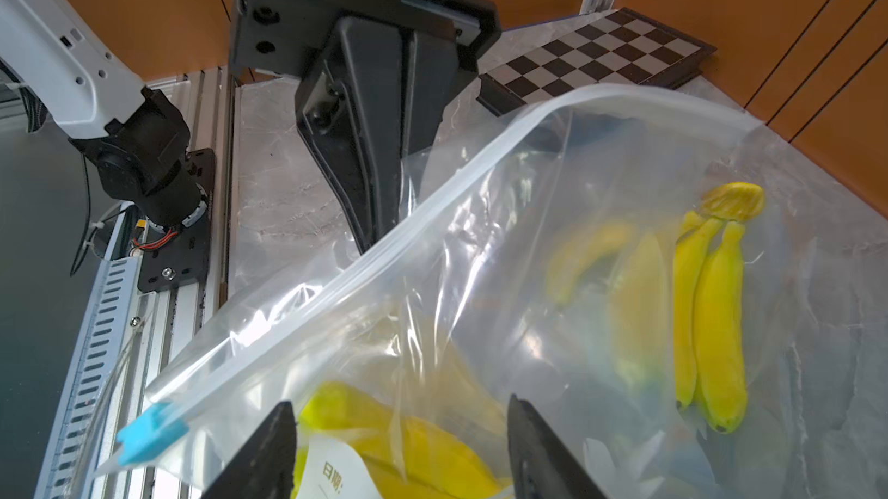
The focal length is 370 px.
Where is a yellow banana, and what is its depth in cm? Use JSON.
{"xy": [716, 300], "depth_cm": 32.2}
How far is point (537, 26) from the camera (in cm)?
68.5
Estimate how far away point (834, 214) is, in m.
0.41
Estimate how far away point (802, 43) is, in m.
0.46
